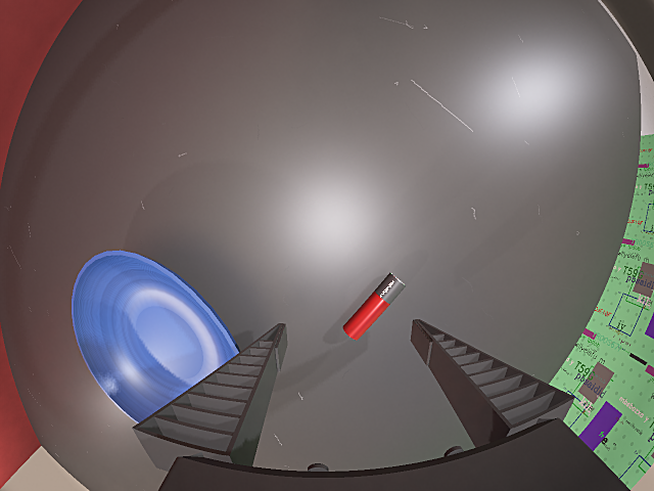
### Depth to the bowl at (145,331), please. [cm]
17.5 cm.

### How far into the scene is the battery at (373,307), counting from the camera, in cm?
16.1 cm.

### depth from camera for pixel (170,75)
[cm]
14.7 cm.

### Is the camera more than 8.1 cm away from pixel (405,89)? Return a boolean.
True

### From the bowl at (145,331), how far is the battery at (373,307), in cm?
19.2 cm.

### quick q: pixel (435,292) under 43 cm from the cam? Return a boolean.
True

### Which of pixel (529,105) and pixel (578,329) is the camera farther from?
Pixel (578,329).

